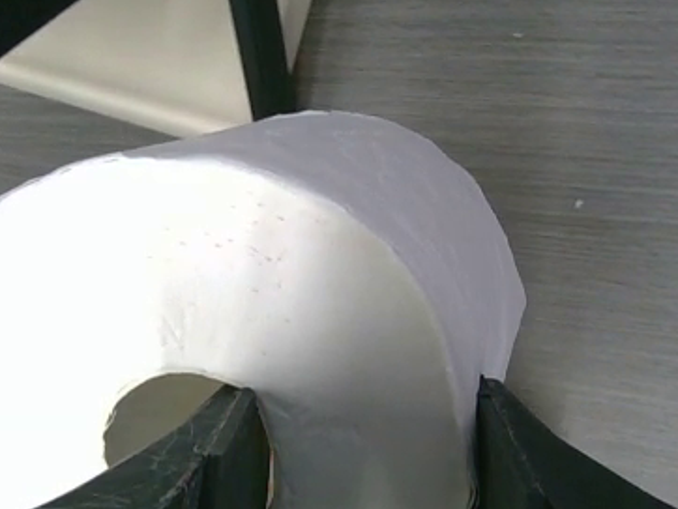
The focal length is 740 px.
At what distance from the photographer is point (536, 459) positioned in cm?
9.2

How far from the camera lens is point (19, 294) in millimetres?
129

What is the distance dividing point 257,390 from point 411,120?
289 millimetres

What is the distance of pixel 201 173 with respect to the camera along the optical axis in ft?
0.381

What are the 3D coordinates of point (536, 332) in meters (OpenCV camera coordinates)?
(0.099, 0.039, 0.361)

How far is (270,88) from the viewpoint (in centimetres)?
38.0

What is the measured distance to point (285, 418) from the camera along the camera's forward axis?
12.5 cm

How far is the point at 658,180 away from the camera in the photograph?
0.339m

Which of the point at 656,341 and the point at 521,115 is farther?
the point at 521,115

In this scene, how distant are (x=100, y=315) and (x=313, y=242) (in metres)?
0.040

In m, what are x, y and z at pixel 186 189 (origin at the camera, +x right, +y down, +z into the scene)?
(-0.024, -0.010, 0.117)

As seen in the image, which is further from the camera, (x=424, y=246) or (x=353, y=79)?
(x=353, y=79)

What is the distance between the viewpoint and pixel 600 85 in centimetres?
35.2

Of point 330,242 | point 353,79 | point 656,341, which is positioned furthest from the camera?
point 353,79

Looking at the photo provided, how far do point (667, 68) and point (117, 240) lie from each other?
0.988 ft

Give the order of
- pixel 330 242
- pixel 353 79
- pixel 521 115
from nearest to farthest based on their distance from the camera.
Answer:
pixel 330 242
pixel 521 115
pixel 353 79

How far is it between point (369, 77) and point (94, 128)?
0.191 m

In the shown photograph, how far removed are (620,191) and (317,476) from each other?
0.883 ft

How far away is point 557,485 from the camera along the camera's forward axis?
0.083 metres

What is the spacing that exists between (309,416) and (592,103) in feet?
0.924

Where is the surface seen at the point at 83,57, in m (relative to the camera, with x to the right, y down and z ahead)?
(-0.152, -0.117, 0.455)

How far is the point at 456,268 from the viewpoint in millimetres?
143
